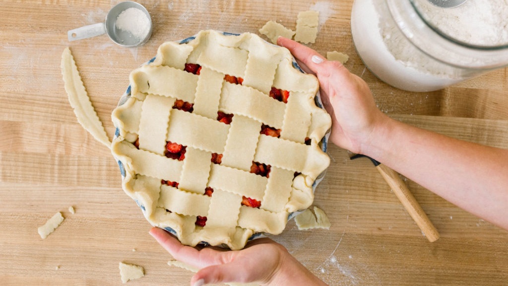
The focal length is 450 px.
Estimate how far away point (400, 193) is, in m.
0.61
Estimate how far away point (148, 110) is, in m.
0.53
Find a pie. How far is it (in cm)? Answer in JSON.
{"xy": [221, 139], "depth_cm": 53.3}
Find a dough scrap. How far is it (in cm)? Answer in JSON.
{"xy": [81, 100], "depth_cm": 60.8}
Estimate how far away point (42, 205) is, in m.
0.61
